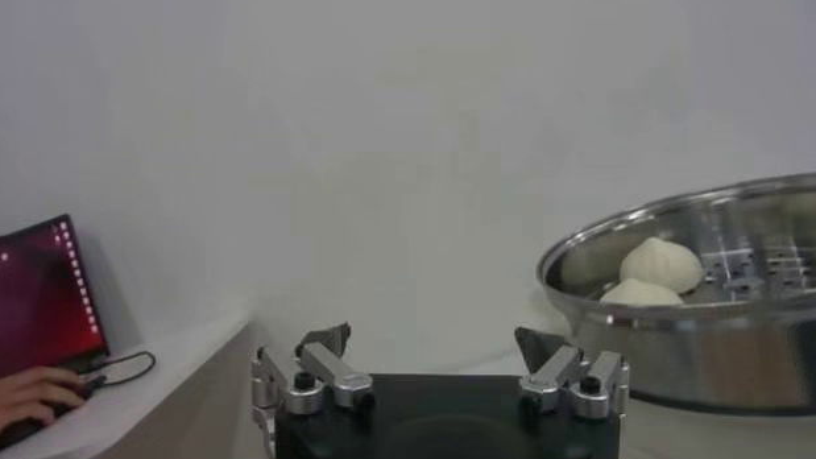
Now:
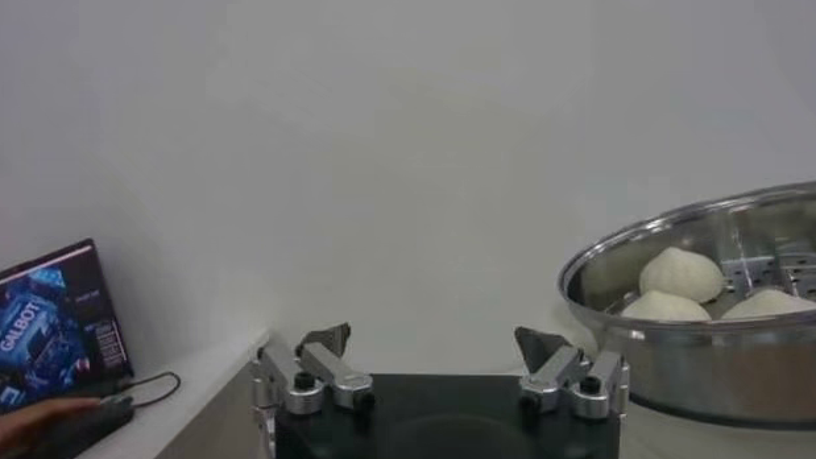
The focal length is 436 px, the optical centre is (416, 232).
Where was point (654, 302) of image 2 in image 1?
[632, 290]
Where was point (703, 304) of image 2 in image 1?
[681, 294]
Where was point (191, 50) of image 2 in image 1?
[176, 25]
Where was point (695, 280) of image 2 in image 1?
[675, 270]
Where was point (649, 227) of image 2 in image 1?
[631, 218]
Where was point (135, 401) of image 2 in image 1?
[108, 379]
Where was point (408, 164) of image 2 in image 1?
[394, 149]
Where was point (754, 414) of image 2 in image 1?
[724, 400]
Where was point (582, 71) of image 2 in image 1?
[572, 61]
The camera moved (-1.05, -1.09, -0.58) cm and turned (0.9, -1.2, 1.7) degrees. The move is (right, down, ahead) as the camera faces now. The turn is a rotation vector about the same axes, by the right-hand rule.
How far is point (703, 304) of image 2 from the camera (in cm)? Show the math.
Same point in image 1: (681, 294)
Lens distortion: small
With the camera's turn undone = (681, 294) rotated by (-0.9, 1.2, -1.7) degrees = (696, 294)
Parallax in y = 294 − 304 = -10 px
Pixels from centre = 294 − 232 = 62 px
Depth = (focal length × move down − pixels from centre × move ahead) ÷ parallax = (436 × (-1.09) − 62 × (-0.58)) ÷ (-10) = (-475.24 − (-35.96)) ÷ (-10) = -439.28 ÷ (-10) = 43.9 cm
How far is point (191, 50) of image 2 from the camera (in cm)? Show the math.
Same point in image 1: (176, 25)
Lens distortion: small
With the camera's turn undone = (176, 25) rotated by (-0.9, 1.2, -1.7) degrees = (184, 43)
Parallax in x = 184 − 191 = -7 px, too small to triangulate
Estimated depth ≈ 68.7 cm
